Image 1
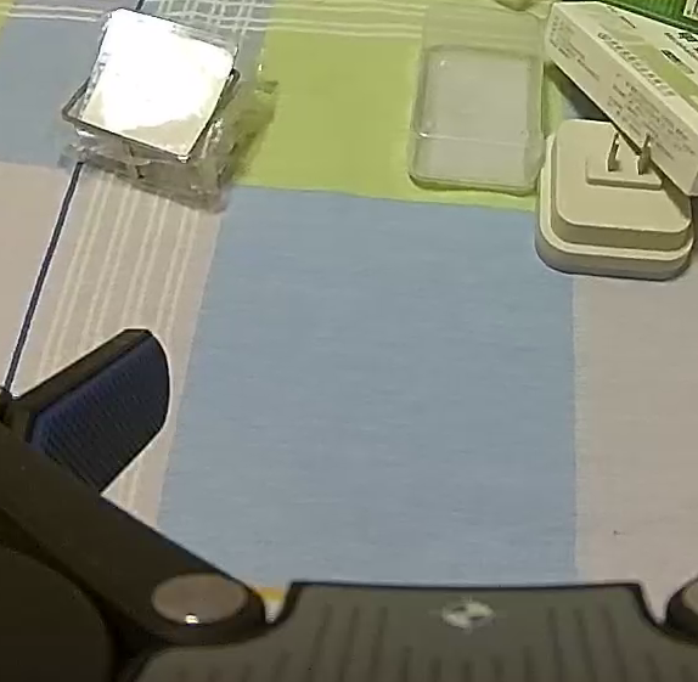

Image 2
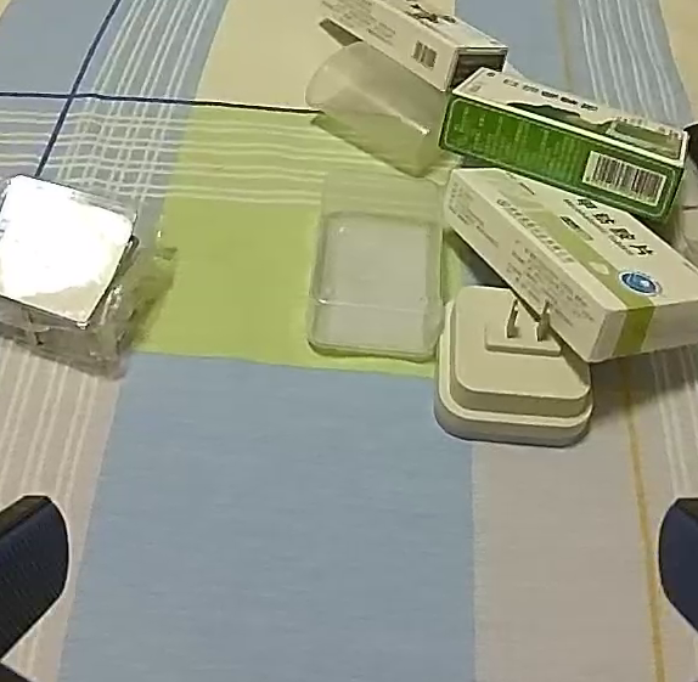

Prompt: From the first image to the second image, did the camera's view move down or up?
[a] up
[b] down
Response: [a] up

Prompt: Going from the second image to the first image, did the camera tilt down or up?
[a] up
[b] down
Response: [b] down

